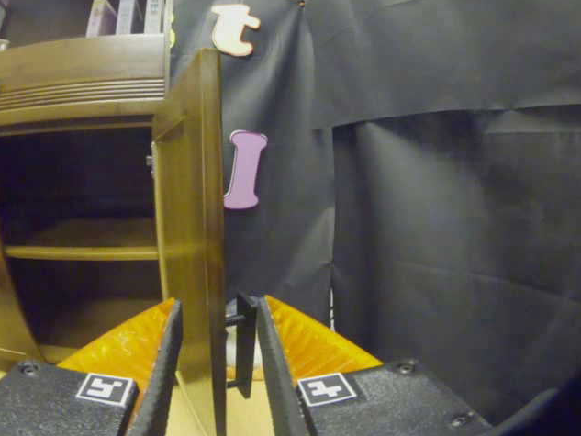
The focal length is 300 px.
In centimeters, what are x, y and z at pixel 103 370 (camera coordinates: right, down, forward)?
(-5.7, 6.2, 7.2)

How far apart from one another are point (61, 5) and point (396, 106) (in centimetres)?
104.1

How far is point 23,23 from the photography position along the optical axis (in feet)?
1.323

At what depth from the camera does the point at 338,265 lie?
108.7 cm

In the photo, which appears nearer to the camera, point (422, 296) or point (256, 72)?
point (422, 296)

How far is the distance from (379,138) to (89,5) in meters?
0.963

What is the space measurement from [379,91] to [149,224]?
0.715 meters

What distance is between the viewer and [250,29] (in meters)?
0.957

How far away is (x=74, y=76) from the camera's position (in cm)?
28.4

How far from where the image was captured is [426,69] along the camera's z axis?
1.883 feet

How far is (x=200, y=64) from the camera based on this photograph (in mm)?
126

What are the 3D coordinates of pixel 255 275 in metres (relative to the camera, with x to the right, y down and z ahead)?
(-0.132, 0.266, 1.169)

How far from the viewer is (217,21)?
0.889m

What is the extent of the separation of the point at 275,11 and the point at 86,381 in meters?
1.418

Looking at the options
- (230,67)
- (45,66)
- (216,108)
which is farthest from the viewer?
(230,67)

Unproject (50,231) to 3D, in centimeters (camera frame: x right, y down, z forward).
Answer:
(-47.3, 4.8, 45.0)

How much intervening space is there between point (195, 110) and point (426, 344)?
75.7 centimetres

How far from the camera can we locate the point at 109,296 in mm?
754

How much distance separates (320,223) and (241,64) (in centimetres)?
76.2

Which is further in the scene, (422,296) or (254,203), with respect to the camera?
(254,203)

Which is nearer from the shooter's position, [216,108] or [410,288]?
[216,108]

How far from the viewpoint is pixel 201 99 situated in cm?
13.0

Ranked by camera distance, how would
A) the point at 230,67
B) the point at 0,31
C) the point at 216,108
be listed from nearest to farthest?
the point at 216,108 → the point at 0,31 → the point at 230,67
